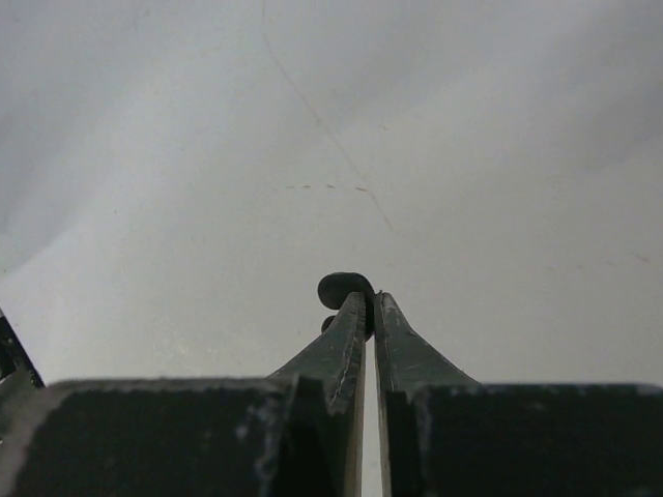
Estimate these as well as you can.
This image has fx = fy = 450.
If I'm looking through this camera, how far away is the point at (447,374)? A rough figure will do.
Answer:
Roughly 8 cm.
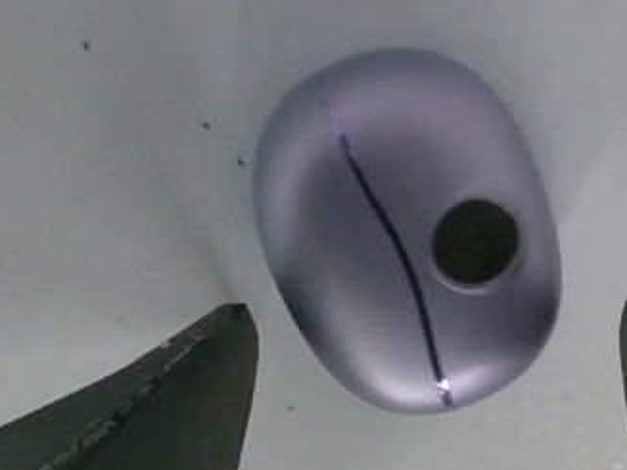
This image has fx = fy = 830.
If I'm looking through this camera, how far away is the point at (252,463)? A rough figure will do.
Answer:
Roughly 17 cm.
